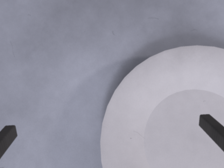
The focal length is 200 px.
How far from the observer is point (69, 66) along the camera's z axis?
205 millimetres

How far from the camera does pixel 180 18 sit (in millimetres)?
216

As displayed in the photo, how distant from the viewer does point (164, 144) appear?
0.179m

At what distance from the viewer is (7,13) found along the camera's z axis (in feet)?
0.732

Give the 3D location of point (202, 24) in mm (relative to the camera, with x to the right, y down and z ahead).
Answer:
(96, -63, 214)

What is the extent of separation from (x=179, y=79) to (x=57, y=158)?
0.134m

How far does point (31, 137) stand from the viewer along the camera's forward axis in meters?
0.187

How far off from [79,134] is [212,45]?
0.528ft

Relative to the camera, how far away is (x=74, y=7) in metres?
0.223

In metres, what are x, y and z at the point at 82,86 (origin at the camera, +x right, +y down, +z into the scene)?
(-0.029, 0.003, 0.199)

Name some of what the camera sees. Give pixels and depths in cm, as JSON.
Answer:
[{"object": "plate", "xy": [174, 106], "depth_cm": 18.8}]

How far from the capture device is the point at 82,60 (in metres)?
0.206

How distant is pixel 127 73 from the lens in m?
0.201

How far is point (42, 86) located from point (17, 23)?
0.081m

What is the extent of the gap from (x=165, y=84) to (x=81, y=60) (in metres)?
0.088
